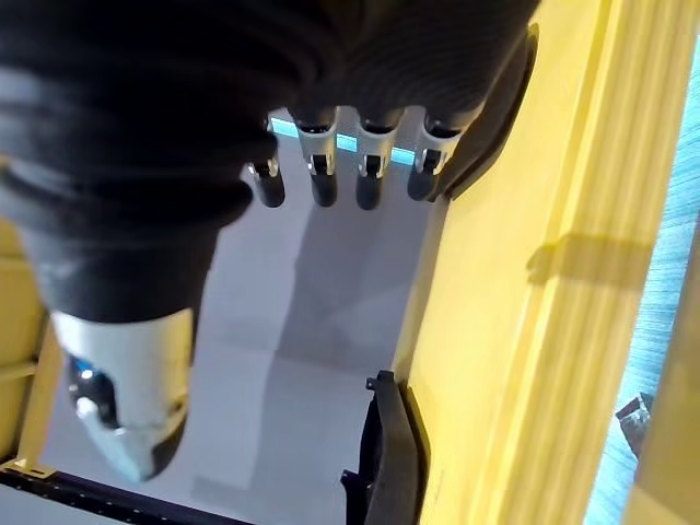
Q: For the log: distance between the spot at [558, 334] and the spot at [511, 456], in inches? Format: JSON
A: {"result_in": 2.6}
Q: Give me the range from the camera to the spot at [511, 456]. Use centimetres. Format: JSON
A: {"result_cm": 17.7}
